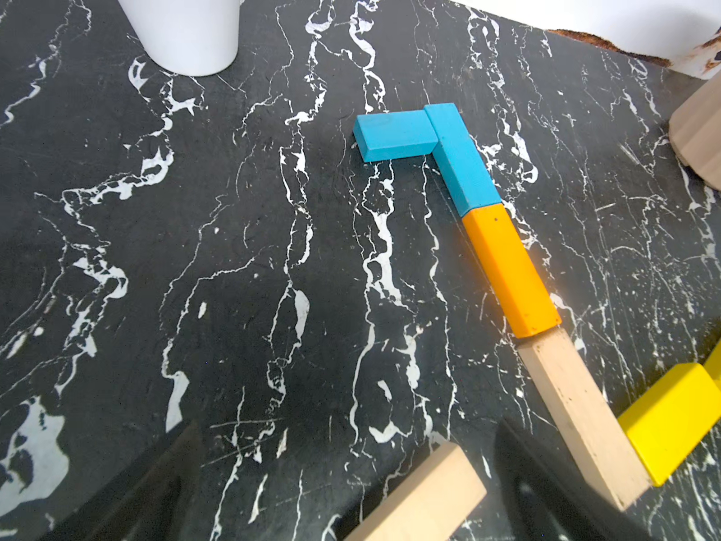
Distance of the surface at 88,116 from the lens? 7.3 in.
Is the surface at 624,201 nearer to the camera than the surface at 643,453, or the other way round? The surface at 643,453.
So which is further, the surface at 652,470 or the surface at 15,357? The surface at 652,470.
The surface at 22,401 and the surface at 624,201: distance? 17.0 in.
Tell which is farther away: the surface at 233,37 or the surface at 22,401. The surface at 233,37.
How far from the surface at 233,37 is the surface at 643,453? 14.2 in.
